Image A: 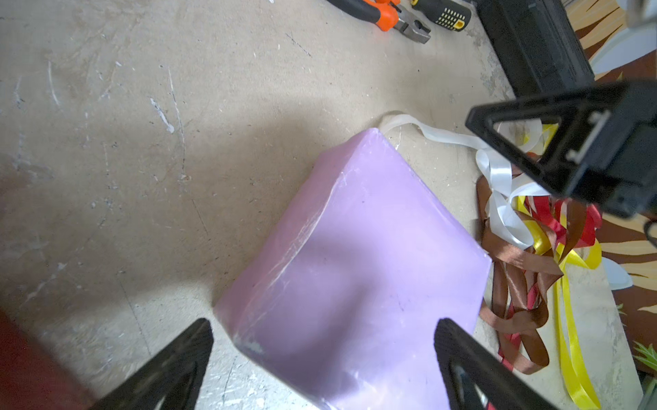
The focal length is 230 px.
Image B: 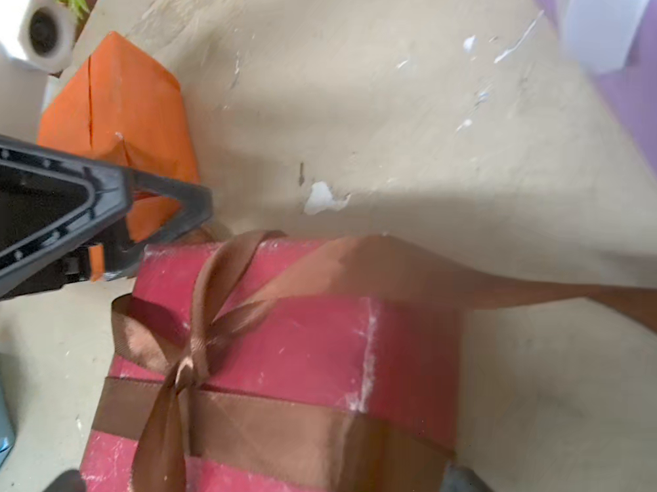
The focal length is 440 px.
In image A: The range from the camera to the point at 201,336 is 8.8 centimetres.
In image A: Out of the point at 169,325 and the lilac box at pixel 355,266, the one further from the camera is the point at 169,325.
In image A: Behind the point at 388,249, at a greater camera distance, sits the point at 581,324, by 23.4 centimetres.
